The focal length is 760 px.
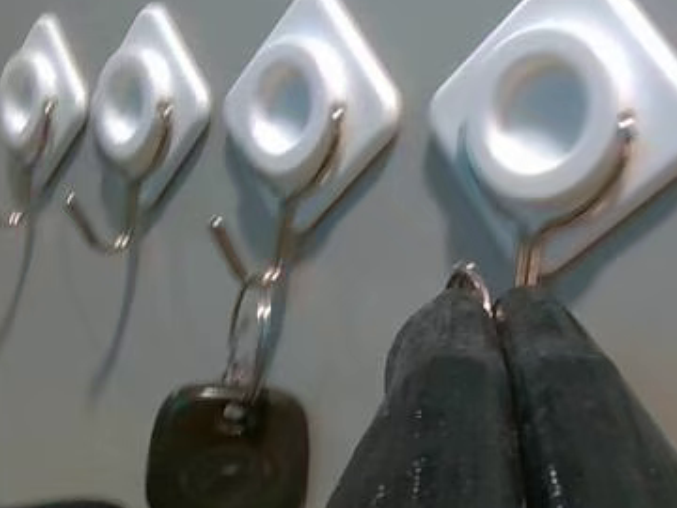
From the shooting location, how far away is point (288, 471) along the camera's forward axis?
17.1cm

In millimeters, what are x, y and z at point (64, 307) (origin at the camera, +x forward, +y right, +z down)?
(253, -85, 17)

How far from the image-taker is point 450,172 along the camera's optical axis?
0.147 meters

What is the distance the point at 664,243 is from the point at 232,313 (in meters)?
0.109

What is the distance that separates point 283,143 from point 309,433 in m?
0.064

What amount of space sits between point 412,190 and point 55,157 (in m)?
0.145

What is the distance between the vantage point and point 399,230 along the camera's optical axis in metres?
0.156

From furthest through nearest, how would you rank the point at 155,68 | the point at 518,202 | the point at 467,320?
the point at 155,68 > the point at 518,202 > the point at 467,320

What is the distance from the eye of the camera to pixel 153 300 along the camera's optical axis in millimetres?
218

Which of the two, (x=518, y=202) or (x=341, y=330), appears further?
(x=341, y=330)

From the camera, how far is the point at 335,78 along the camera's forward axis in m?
0.161

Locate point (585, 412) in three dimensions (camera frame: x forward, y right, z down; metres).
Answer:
(0.067, 0.022, 0.014)

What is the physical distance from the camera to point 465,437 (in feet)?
0.210

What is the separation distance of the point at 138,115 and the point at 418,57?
0.092 m

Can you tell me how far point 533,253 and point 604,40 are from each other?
0.037 meters

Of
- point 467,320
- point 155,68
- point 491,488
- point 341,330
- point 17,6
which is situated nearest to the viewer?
point 491,488

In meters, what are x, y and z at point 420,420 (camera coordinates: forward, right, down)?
(0.067, 0.007, 0.014)

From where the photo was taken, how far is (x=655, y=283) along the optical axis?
0.384 feet

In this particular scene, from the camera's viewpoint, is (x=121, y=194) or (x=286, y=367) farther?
(x=121, y=194)

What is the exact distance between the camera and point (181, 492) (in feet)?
0.559

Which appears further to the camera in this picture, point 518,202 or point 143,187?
point 143,187

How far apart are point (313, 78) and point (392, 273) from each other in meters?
0.043

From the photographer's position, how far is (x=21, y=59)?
0.839 feet
